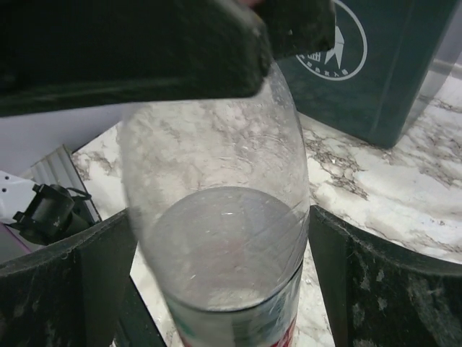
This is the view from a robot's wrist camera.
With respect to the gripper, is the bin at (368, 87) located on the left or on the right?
Right.
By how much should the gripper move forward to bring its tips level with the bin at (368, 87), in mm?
275 mm.
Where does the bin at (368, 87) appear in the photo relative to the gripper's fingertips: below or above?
Above.
